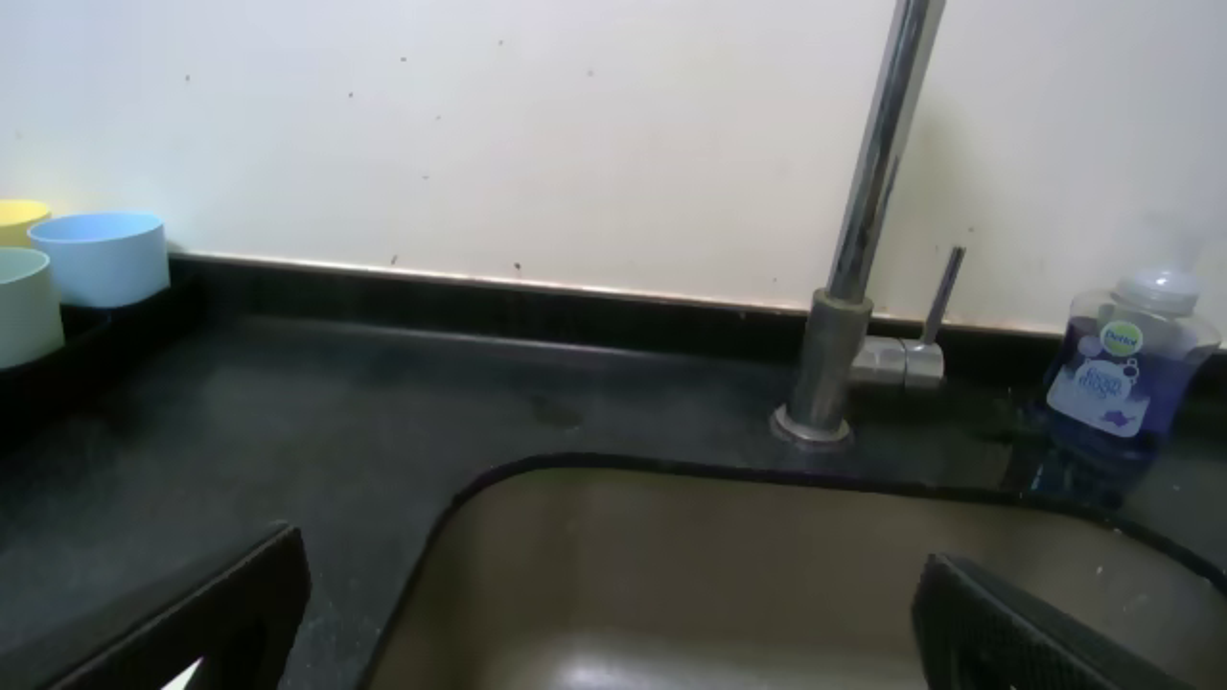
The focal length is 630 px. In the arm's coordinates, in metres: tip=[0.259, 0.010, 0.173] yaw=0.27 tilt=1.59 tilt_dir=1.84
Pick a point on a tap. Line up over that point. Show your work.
Tap: pixel (854, 250)
Spot straight below the gripper: below the picture
Offset right in the picture: about 0.140 m
Offset up in the picture: about 0.291 m
Picture right, in the arm's axes = (cos(yaw), sin(yaw)) = (cos(0.27), sin(0.27)) = (0.964, 0.267)
Picture up, in the arm's axes = (-sin(yaw), cos(yaw)) = (-0.267, 0.964)
Move = offset right * picture right + offset up * picture up = 0.140 * (0.964, 0.267) + 0.291 * (-0.267, 0.964) = (0.057, 0.318) m
Target = tip + move = (0.259, 0.010) + (0.057, 0.318) = (0.316, 0.328) m
Length of the move = sqrt(0.057^2 + 0.318^2) = 0.323 m
Lined up before the move (within 0.02 m)? 0.323 >= 0.02, so no
